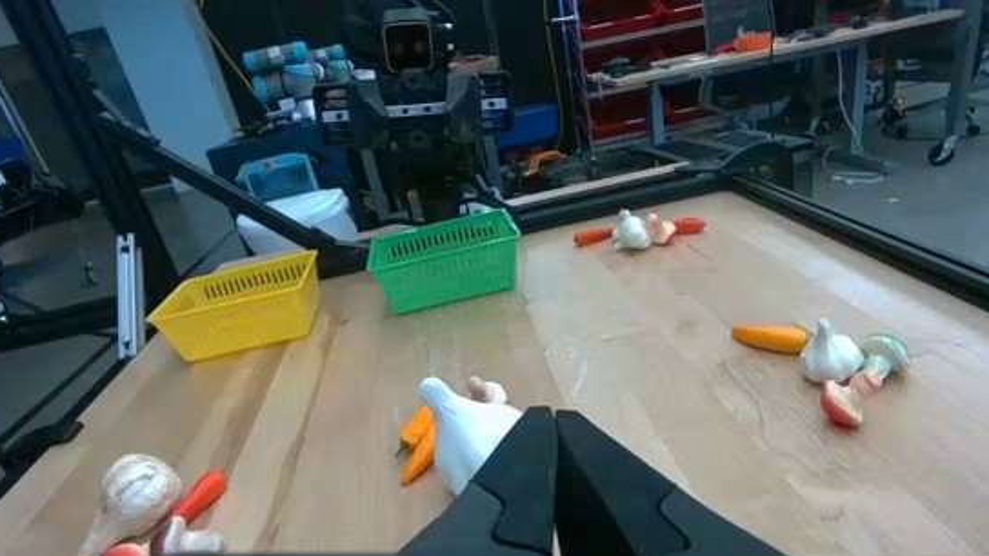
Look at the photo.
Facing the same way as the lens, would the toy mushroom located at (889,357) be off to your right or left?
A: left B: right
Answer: B: right
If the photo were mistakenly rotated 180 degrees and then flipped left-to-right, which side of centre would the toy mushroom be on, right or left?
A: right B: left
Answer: A: right
